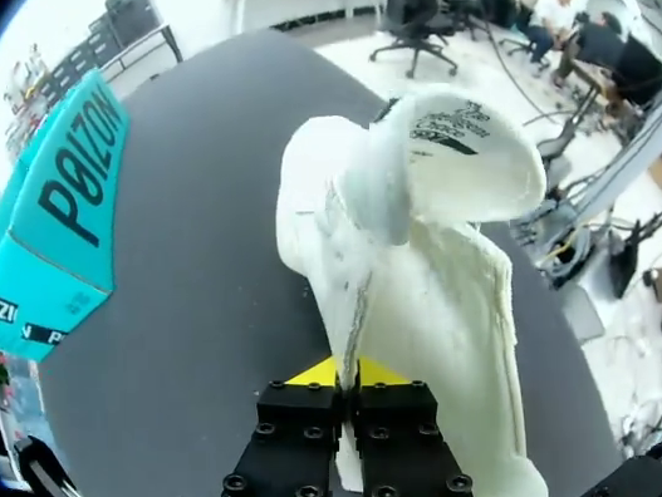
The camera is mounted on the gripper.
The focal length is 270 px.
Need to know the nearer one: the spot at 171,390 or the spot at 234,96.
The spot at 171,390
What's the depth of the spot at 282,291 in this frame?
Approx. 20.9 cm
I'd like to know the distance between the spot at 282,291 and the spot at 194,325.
Approx. 8.8 cm
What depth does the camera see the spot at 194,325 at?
Approx. 20.4 cm
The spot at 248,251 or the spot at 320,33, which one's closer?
The spot at 248,251
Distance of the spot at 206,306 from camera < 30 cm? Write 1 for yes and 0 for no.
1
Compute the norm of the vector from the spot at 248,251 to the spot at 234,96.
Approx. 27.5 cm
